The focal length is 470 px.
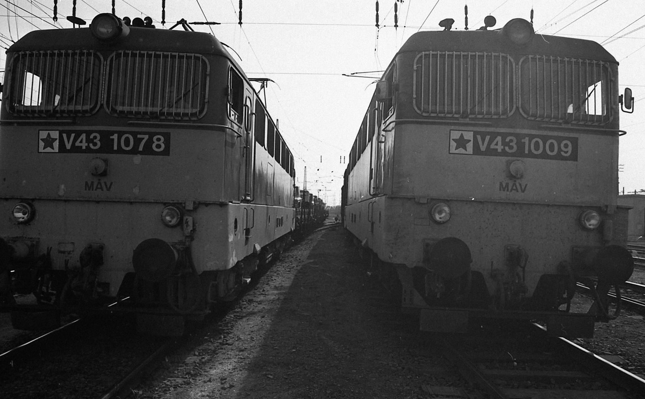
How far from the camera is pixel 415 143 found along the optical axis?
5074 mm

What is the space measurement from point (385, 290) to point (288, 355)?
366 centimetres

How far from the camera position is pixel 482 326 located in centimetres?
596

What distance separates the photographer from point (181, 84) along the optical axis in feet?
17.0

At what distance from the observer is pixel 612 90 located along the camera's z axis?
17.1 ft

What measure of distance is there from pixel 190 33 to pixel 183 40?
5.3 inches

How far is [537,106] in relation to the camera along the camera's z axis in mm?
5125

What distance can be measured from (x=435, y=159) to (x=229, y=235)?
2376mm

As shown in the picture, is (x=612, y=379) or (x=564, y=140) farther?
(x=564, y=140)

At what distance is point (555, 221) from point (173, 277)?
4024 millimetres

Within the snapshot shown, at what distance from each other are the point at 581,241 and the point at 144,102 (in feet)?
15.9

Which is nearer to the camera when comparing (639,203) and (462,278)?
(462,278)

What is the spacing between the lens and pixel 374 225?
6.57 m

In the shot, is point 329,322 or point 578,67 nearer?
point 578,67

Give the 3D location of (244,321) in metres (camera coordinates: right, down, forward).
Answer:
(-1.07, 1.66, 6.46)

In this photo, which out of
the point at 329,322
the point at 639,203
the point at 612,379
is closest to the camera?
the point at 612,379

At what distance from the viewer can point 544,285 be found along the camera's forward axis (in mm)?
5148

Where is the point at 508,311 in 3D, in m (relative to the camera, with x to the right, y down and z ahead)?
(1.87, 1.13, 4.77)

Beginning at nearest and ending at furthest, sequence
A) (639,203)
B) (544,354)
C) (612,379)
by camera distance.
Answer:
1. (612,379)
2. (544,354)
3. (639,203)

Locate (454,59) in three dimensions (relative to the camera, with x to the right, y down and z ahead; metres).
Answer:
(1.44, -1.54, 5.19)

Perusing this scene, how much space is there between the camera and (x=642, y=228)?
38344 millimetres

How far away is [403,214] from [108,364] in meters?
3.26

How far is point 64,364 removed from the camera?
14.5 ft
